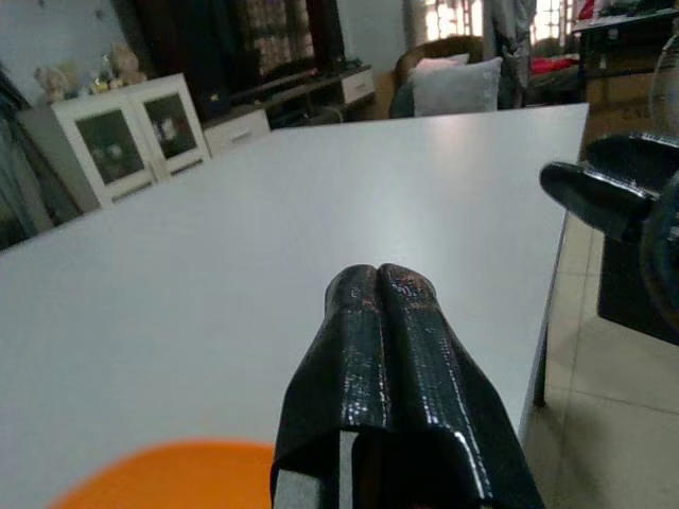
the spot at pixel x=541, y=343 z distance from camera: 0.24 m
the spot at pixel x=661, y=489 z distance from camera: 0.77 m
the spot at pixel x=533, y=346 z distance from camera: 0.24 m
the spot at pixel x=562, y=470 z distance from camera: 0.84 m
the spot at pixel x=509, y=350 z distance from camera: 0.23 m
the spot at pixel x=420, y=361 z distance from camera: 0.06 m
